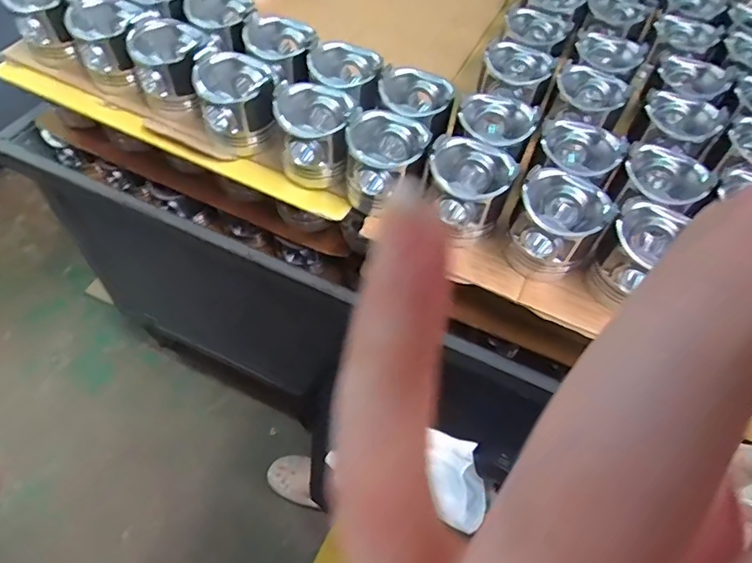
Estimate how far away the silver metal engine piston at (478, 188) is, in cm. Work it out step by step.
Opposite edges: (468, 138), (468, 240)
Real size: about 10.5 cm
Size in the image = 240 - 138 = 102 px
Focal length: about 510 px
Depth = focal length * real size / size in the image = 510 * 10.5 / 102 = 52.5 cm
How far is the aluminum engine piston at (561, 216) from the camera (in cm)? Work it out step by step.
Opposite edges: (577, 177), (537, 278)
Real size: about 10.9 cm
Size in the image = sqrt((577 - 537)^2 + (278 - 177)^2) = 109 px
Depth = focal length * real size / size in the image = 510 * 10.9 / 109 = 51.0 cm
